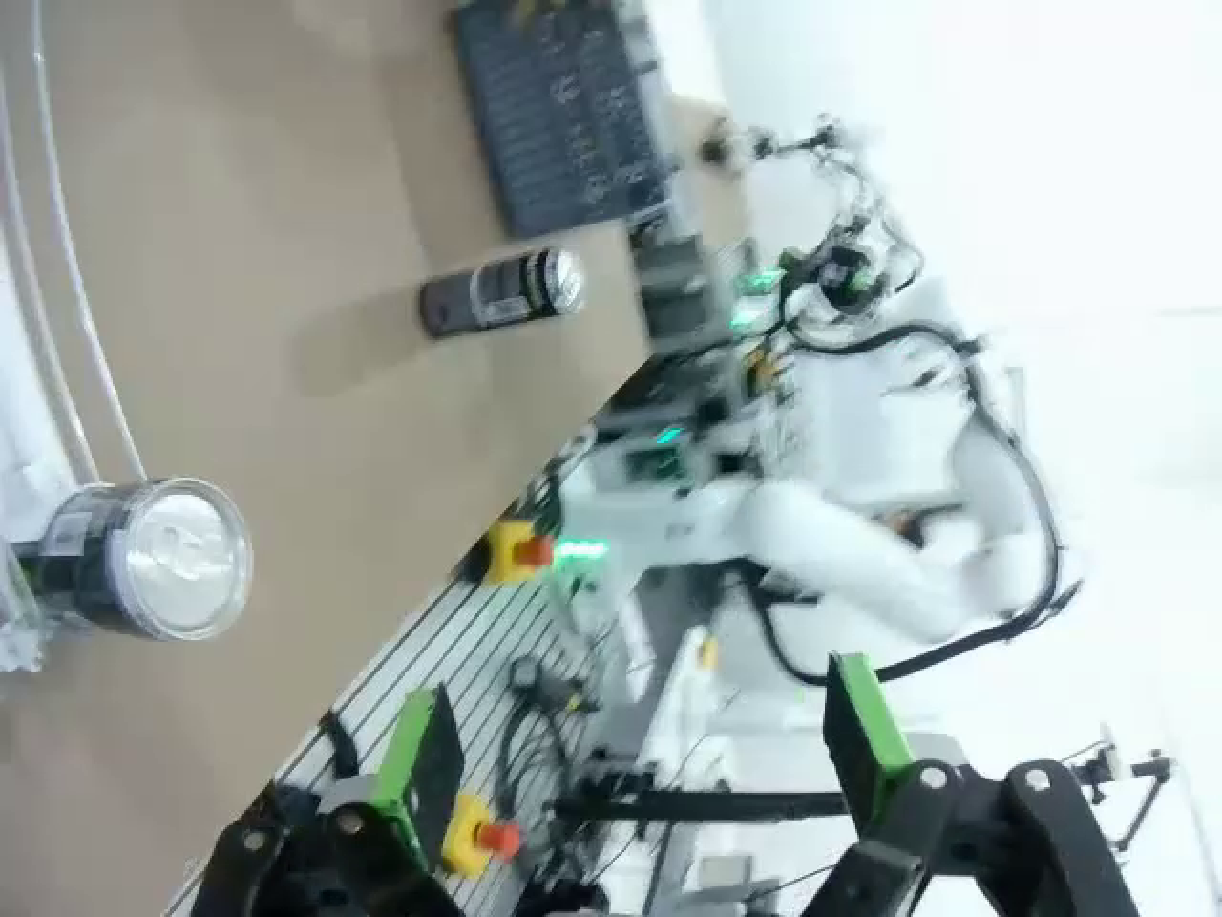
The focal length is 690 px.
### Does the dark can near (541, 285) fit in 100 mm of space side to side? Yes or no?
Yes.

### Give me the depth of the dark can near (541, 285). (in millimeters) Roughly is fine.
524

